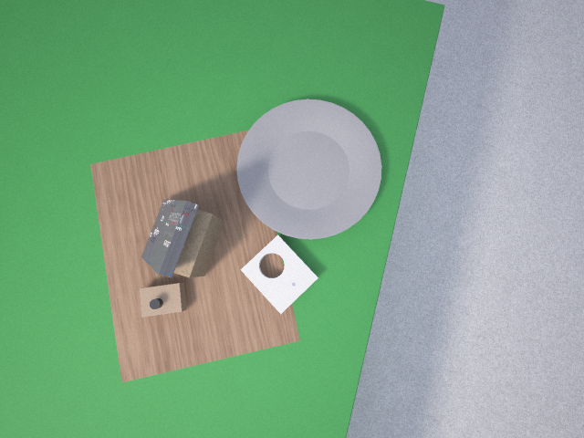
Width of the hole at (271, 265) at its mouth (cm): 4.3 centimeters
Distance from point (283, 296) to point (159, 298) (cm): 20.5 centimeters
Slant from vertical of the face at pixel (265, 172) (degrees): 75 deg
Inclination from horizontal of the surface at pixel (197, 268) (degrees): 90 deg
